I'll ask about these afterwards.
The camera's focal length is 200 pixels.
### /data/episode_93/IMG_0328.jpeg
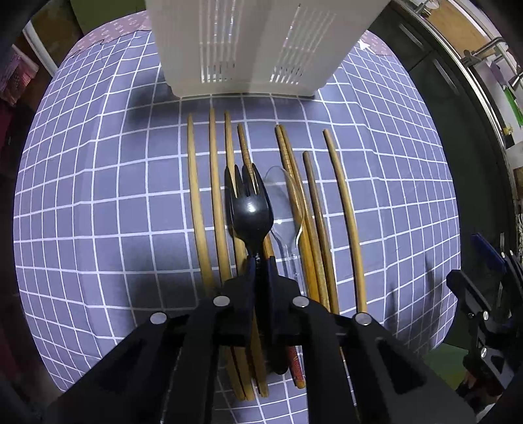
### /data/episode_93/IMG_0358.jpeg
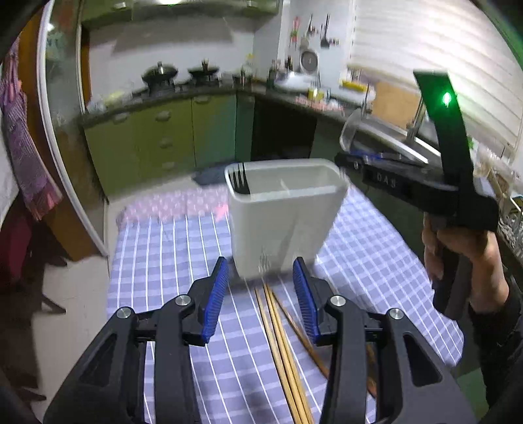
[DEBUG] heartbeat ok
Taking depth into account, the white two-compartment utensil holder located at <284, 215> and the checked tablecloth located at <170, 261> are 21.5 cm apart.
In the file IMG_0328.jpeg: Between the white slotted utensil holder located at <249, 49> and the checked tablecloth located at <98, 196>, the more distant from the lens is the checked tablecloth.
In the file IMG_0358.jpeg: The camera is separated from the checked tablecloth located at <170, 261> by 31.1 cm.
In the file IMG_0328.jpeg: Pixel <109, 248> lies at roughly 14.6 cm from the camera.
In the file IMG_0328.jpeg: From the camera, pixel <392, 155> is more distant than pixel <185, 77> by 6.0 cm.
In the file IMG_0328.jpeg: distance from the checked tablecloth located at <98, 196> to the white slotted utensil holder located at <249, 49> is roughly 19.2 cm
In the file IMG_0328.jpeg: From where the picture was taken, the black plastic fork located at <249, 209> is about 14.8 cm away.
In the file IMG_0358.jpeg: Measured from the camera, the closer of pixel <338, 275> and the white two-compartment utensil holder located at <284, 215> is the white two-compartment utensil holder located at <284, 215>.
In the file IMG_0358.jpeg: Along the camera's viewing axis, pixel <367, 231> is 40.0 cm out.
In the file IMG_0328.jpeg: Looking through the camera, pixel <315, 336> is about 5.6 cm away.
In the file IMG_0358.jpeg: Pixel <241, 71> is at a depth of 160.9 cm.
